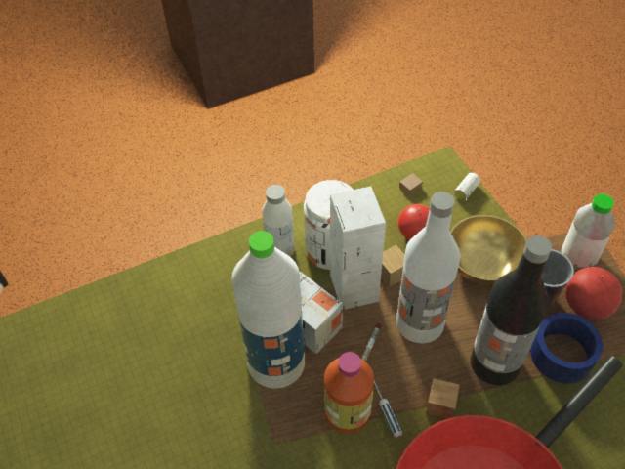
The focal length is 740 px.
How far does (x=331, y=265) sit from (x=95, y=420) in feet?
1.412

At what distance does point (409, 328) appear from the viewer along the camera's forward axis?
1.135 meters

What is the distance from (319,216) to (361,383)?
28.0 centimetres

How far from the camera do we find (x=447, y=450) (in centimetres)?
104.8

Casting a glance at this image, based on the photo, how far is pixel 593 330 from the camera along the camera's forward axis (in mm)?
1110

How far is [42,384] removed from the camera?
1128 mm

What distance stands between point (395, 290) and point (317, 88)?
1.625 meters

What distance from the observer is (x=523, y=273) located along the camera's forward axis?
92.4 centimetres

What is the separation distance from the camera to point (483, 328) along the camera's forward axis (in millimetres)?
1038

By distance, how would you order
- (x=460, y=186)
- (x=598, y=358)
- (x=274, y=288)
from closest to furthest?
(x=274, y=288)
(x=598, y=358)
(x=460, y=186)

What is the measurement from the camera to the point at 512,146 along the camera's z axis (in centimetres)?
251.6

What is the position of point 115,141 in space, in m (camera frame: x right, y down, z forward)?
(-0.682, -0.323, 2.568)

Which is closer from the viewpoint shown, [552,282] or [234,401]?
[234,401]

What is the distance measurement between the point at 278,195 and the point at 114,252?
1.259 meters

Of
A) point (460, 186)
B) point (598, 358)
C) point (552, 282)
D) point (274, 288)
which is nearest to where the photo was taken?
point (274, 288)

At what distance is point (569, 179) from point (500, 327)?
1572 millimetres

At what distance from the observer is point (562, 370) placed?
1.084m

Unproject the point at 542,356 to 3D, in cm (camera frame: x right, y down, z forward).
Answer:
(34.0, 18.0, 109.6)

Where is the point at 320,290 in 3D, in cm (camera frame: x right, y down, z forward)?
(1.3, 8.6, 113.2)

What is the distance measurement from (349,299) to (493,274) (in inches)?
9.87

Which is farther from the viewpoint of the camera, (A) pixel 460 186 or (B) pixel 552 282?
(A) pixel 460 186

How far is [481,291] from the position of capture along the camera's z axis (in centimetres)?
121.3

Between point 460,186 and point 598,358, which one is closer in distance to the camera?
point 598,358
